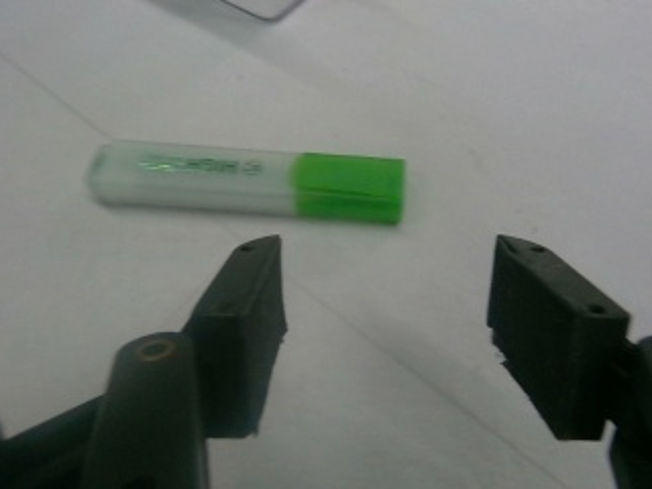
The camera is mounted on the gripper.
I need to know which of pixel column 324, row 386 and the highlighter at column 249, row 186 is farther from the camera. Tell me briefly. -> The highlighter at column 249, row 186, I'd say.
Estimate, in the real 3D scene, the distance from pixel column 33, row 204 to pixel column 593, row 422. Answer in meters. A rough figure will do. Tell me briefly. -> ~0.20 metres
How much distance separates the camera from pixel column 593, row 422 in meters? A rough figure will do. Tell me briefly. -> It's about 0.07 metres away.
